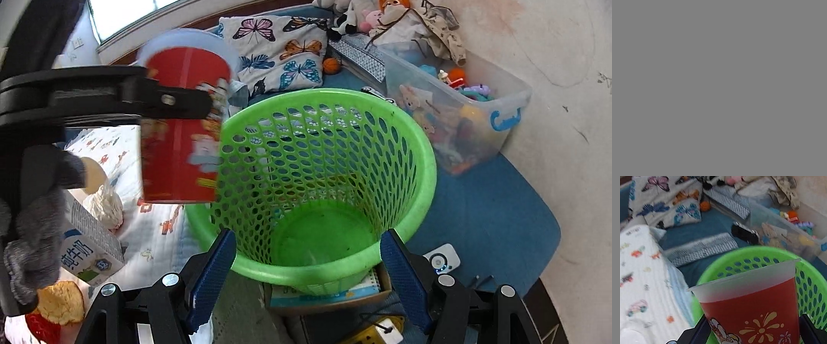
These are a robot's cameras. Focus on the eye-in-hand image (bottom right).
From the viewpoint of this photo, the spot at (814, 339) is 0.065 meters away.
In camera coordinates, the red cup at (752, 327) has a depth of 0.072 meters.
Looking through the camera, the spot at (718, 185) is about 1.028 meters away.
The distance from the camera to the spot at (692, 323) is 0.204 meters.
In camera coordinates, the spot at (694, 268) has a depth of 0.701 meters.
